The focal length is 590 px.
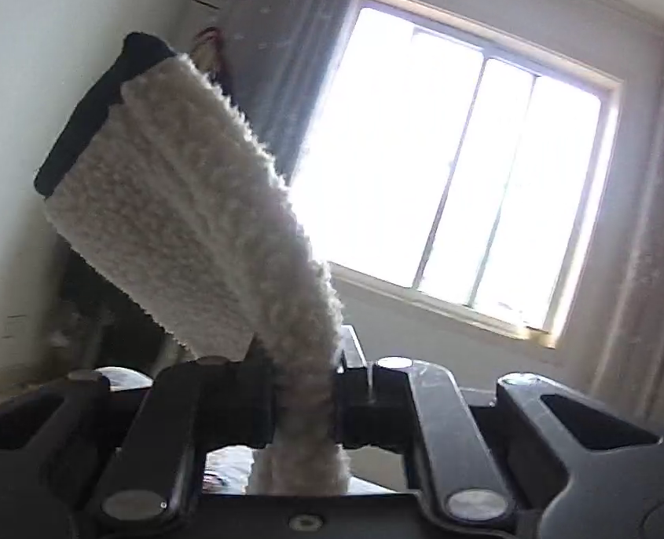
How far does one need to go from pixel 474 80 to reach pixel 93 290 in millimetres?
1940

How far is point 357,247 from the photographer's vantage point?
2.573 m

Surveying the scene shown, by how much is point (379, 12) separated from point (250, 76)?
0.769m

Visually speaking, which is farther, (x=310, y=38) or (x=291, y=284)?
(x=310, y=38)

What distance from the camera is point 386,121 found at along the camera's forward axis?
259.7 centimetres

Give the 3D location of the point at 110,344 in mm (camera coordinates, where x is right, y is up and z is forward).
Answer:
(-844, -305, 2123)

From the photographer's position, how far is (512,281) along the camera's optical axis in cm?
259.0

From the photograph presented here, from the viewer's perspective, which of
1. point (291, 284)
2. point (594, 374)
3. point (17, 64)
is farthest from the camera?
point (594, 374)

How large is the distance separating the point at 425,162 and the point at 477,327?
2.557 ft

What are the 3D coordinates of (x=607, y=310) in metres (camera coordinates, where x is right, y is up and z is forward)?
(1.225, -0.208, 2.402)

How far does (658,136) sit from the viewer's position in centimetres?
234.9

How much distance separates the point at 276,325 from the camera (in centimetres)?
11.6

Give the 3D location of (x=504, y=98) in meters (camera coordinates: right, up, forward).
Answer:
(0.835, 0.803, 2.631)

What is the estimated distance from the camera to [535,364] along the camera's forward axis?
2426 millimetres

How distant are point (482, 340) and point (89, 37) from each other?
193.2 centimetres

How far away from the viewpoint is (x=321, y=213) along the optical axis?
2569 mm

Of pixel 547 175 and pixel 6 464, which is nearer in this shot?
pixel 6 464

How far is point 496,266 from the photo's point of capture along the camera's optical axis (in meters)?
2.593

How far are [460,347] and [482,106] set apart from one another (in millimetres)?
1128

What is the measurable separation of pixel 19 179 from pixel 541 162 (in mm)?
2218

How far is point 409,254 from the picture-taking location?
101.63 inches

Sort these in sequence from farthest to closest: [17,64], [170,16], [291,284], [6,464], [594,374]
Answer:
[594,374] → [170,16] → [17,64] → [291,284] → [6,464]

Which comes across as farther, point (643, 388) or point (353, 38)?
point (353, 38)
